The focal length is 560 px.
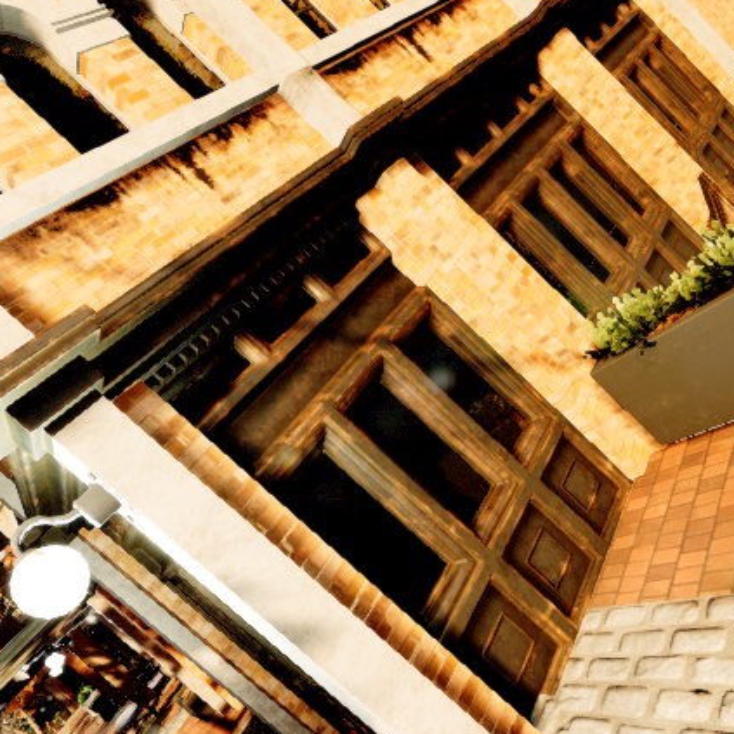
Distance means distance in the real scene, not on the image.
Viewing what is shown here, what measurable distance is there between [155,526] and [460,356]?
2746mm

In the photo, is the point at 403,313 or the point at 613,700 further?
the point at 403,313

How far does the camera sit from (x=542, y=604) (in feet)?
11.7

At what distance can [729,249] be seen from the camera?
3.60 metres

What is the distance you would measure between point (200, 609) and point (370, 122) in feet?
14.1

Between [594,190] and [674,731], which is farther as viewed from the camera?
[594,190]

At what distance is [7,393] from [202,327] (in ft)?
3.75

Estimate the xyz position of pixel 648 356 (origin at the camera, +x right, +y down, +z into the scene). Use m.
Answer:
(1.98, -0.05, 4.00)

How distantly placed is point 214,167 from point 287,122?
2.71 ft

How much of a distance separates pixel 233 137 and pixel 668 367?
3437 mm

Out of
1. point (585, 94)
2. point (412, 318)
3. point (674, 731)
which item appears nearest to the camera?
point (674, 731)

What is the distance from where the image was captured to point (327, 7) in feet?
17.8

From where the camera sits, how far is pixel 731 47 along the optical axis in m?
10.3

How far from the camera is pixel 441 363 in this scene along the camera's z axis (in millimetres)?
4362

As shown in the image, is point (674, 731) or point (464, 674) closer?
point (674, 731)

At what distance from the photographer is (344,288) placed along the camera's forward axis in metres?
4.05

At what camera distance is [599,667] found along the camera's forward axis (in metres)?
3.14

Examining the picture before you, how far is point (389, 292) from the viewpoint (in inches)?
171

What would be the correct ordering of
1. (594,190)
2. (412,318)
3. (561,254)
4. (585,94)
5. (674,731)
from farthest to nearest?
(585,94) → (594,190) → (561,254) → (412,318) → (674,731)

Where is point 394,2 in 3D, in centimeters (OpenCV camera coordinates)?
(27, -364, 606)

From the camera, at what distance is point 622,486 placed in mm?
4478

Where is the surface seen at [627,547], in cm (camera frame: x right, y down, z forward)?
(183, 129, 385)

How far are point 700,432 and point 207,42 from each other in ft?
15.4
